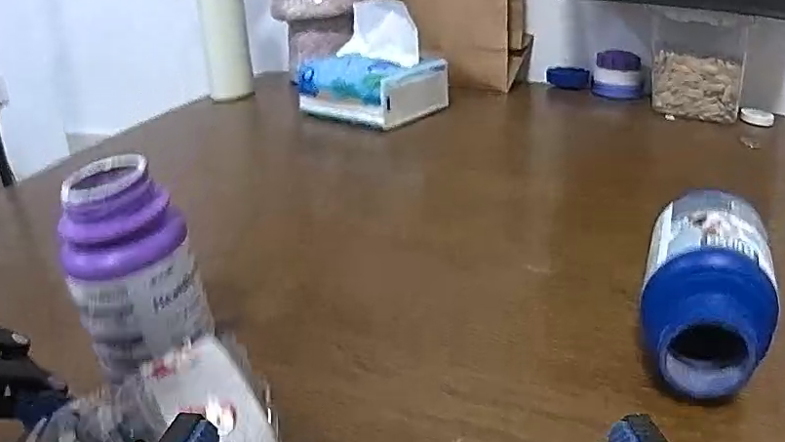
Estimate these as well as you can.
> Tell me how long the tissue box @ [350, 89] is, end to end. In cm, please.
roughly 16.0cm
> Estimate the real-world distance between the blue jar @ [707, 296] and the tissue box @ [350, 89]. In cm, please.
roughly 44.6cm
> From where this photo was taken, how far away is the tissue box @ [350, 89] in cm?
roughly 57.9cm
